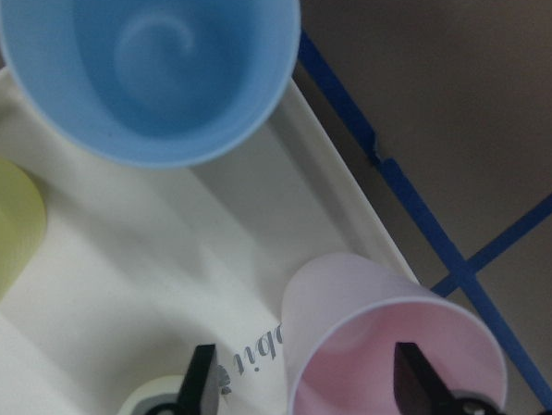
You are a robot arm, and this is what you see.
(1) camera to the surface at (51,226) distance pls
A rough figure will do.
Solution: The surface at (51,226) sits about 19 cm away.
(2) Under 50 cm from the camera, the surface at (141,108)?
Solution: Yes
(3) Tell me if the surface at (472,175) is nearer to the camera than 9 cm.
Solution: No
